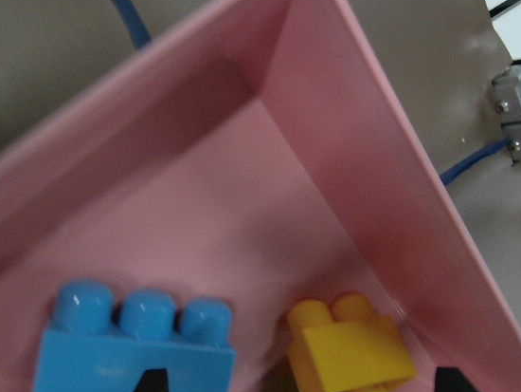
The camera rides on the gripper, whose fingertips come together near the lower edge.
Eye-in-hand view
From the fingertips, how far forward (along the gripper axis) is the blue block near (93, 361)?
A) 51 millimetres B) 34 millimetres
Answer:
A) 51 millimetres
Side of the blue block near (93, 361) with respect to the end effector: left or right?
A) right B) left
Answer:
B) left
